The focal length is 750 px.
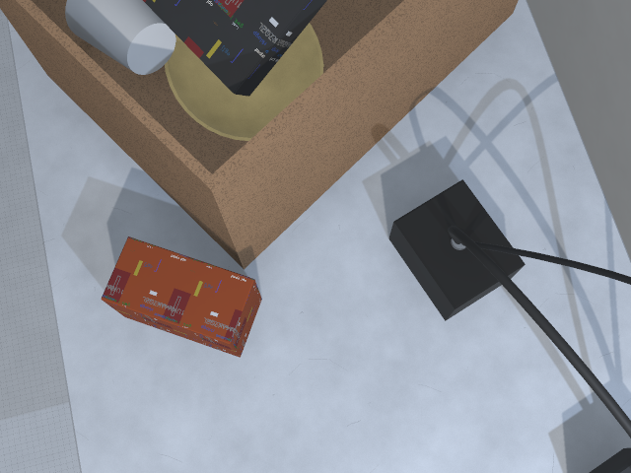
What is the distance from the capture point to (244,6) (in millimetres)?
599

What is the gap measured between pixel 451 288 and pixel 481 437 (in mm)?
141

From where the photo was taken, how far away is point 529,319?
0.711 meters

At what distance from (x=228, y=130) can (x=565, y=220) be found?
1.116 feet

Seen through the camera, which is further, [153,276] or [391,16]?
[153,276]

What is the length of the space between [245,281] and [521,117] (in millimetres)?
342

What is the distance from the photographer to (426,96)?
781 mm

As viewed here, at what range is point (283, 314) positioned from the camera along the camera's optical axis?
715mm

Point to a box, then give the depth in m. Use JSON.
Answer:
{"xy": [183, 296], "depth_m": 0.637}

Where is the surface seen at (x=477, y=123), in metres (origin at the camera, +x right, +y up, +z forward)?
(0.167, 0.116, 0.771)

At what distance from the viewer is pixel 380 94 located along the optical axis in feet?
2.147

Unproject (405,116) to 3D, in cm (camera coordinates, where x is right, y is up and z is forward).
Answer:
(9.3, 12.3, 77.4)

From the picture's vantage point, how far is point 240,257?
0.689m

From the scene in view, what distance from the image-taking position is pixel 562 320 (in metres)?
0.711

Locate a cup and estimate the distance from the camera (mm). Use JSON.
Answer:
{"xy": [123, 32], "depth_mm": 615}

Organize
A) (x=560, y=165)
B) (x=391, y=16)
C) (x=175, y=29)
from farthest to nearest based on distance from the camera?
1. (x=560, y=165)
2. (x=175, y=29)
3. (x=391, y=16)

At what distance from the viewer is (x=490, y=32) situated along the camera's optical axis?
2.601ft

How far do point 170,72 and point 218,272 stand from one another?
18.2 centimetres

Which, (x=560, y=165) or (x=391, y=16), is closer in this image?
(x=391, y=16)
